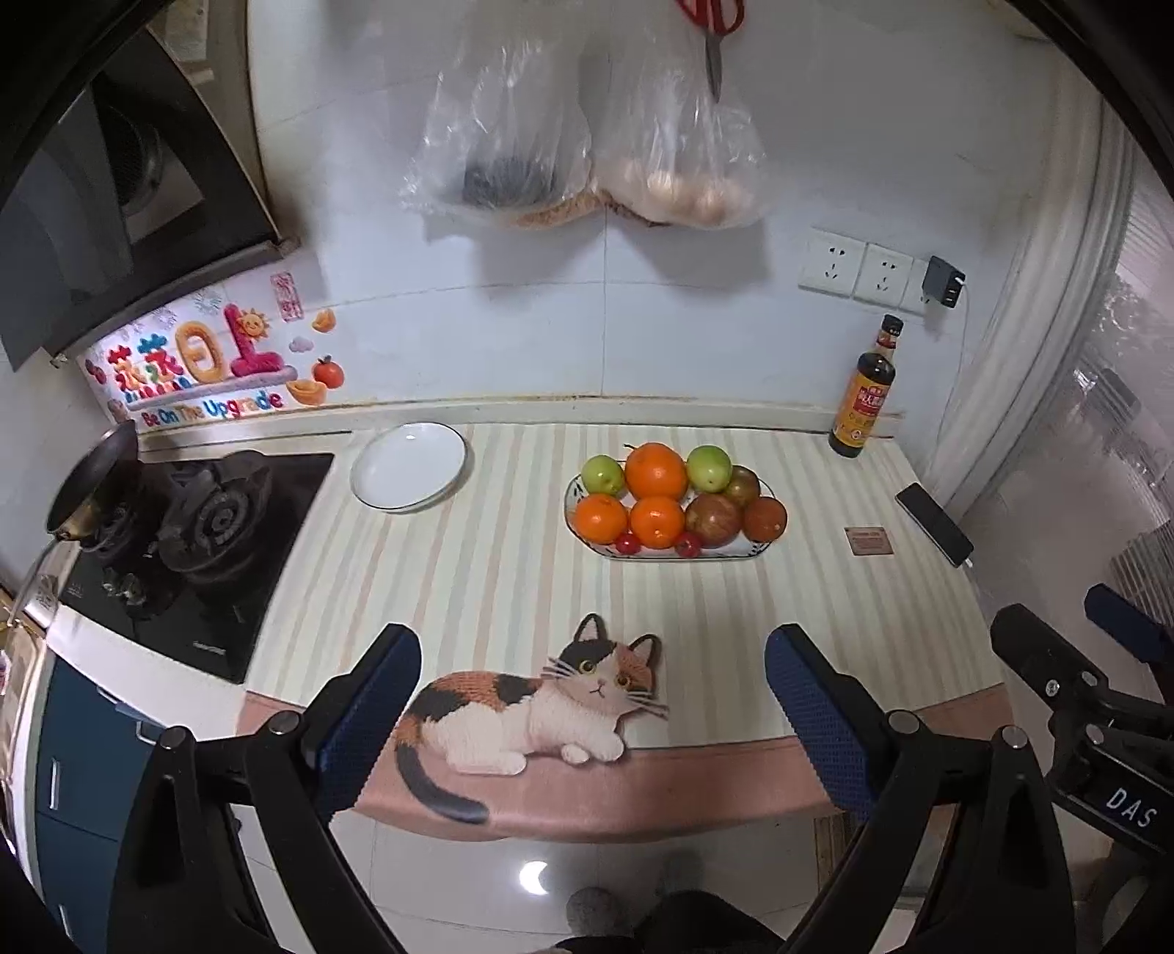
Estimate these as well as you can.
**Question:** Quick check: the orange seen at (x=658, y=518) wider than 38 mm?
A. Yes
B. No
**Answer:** A.

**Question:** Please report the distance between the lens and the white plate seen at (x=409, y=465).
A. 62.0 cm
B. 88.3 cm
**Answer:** A.

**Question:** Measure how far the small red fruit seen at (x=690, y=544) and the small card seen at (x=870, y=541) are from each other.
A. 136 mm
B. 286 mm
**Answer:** B.

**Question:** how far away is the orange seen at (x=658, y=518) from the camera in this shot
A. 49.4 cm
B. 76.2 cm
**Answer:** A.

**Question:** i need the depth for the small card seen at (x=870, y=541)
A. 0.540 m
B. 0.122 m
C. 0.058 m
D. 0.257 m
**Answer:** A.

